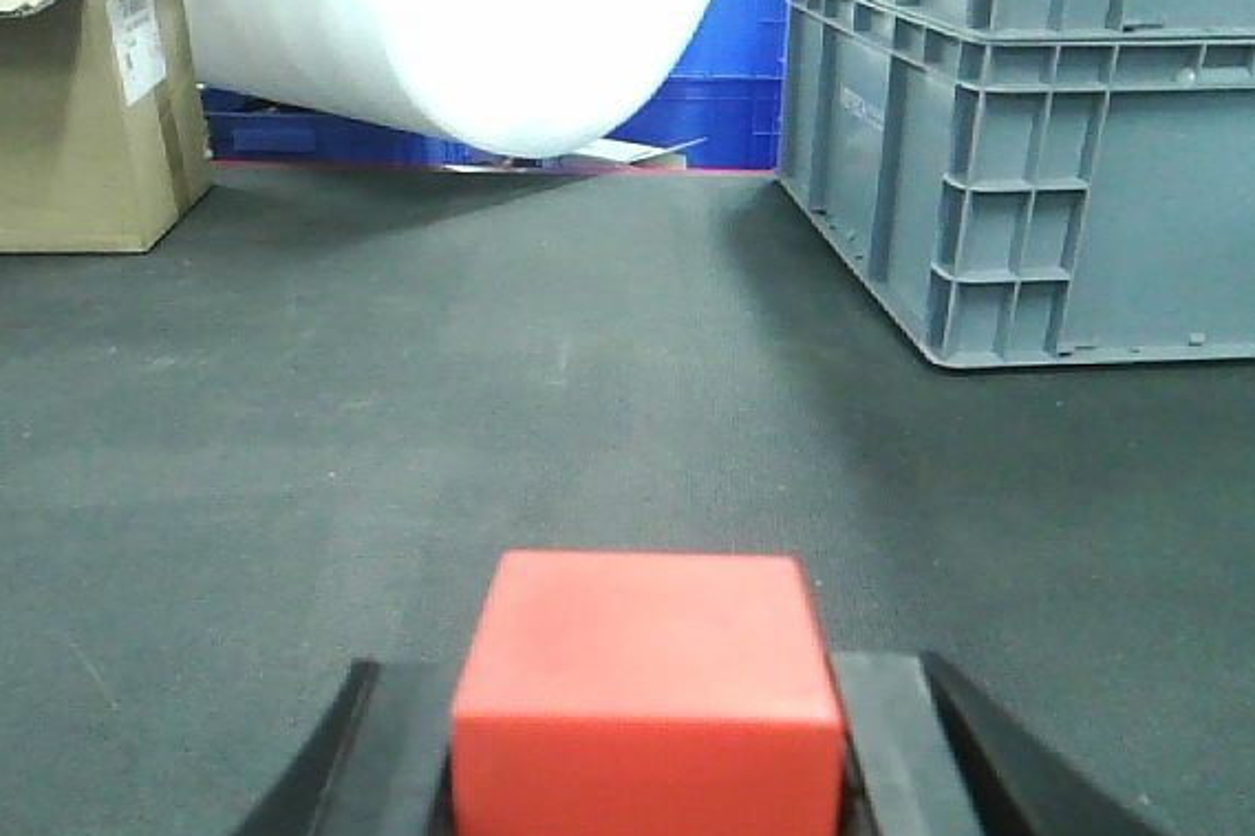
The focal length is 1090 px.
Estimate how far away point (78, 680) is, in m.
0.49
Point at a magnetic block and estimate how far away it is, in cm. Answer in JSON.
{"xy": [649, 735], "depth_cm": 8.7}
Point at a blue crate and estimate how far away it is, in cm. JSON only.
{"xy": [728, 111], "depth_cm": 160.2}
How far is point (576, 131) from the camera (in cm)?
125.4
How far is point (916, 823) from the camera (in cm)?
8.3
